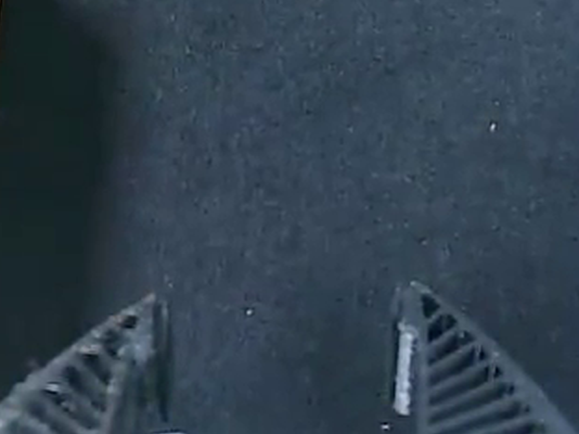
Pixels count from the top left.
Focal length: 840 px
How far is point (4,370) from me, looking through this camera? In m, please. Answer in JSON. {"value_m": 0.173}
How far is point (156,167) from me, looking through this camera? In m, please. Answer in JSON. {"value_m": 0.192}
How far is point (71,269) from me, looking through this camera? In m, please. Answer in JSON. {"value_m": 0.182}
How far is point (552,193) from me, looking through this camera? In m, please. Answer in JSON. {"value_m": 0.207}
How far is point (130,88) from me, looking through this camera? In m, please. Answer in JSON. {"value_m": 0.196}
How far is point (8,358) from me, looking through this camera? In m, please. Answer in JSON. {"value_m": 0.174}
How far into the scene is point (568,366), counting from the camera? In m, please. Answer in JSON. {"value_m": 0.195}
